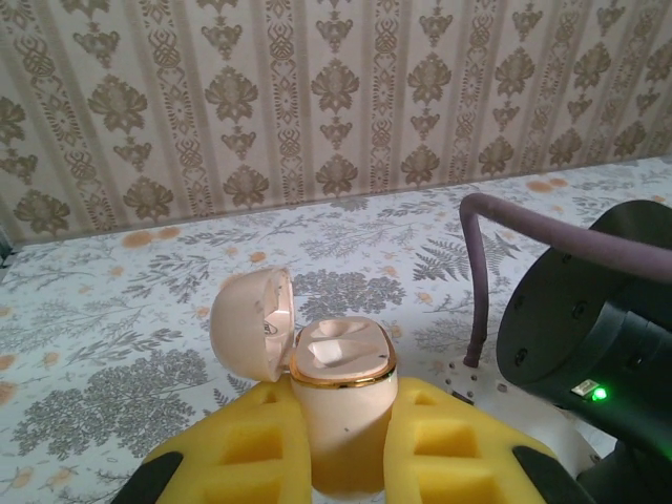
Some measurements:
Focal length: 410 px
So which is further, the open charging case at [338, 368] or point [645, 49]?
Point [645, 49] lies farther out.
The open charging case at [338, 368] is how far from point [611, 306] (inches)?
About 3.2 inches.
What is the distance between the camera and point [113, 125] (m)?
Around 0.531 metres.
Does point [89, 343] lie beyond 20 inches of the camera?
No
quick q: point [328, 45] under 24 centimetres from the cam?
No
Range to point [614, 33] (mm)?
627 millimetres.
